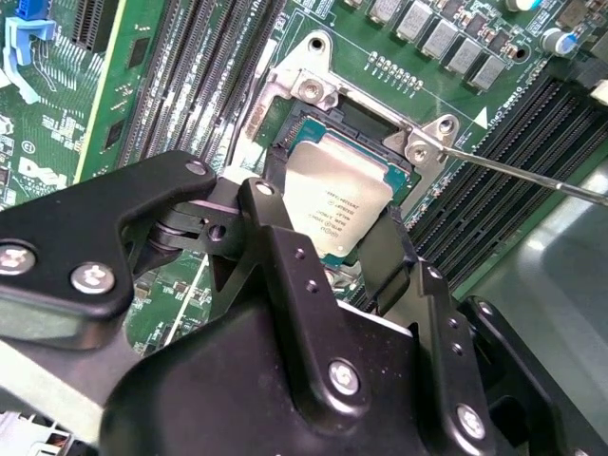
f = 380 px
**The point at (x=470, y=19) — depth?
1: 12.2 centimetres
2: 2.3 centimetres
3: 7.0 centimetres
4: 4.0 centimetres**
1

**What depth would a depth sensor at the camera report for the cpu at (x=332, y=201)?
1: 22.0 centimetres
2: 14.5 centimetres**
2

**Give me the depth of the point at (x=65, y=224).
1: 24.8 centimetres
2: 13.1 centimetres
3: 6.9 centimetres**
3

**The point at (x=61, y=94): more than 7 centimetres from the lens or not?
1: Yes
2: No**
1

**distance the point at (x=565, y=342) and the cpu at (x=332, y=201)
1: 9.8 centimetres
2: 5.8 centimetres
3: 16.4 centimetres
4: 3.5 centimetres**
1

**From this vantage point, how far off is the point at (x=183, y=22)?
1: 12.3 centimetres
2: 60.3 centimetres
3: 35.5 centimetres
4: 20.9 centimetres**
1

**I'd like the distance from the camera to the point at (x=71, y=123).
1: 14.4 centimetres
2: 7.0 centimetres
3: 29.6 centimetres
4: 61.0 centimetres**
1

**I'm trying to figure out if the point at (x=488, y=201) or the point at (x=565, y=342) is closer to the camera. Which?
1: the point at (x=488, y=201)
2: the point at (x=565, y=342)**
2

